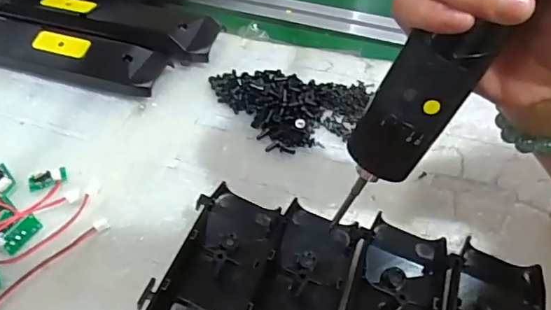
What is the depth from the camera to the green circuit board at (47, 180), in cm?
38.9
